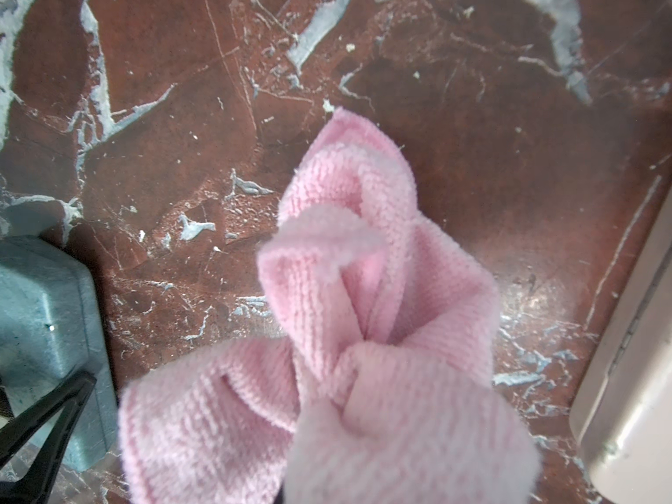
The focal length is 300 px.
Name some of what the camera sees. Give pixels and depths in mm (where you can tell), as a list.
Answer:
- cloth (341, 312)
- grey case (38, 312): 181 mm

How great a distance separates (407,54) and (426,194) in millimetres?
51

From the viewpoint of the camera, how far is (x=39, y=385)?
0.691 feet

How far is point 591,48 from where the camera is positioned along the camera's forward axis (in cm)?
9.4

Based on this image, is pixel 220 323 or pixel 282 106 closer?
pixel 282 106

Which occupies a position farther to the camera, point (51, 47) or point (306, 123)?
point (51, 47)

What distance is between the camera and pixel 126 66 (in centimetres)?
14.7

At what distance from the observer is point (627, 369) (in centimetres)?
10.6

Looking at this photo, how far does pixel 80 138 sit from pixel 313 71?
0.145m

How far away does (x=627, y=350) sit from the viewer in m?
0.107

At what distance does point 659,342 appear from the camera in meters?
0.095

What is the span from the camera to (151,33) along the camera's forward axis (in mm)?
138

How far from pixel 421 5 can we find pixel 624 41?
67 millimetres

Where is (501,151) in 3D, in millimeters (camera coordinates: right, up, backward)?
(64, 36, -111)

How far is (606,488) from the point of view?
0.115 metres

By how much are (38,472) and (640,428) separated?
1.027 feet

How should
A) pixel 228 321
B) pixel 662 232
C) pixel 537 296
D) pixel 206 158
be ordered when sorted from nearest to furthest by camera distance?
pixel 662 232 → pixel 537 296 → pixel 206 158 → pixel 228 321

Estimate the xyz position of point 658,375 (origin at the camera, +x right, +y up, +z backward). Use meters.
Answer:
(0.107, -0.038, -0.096)
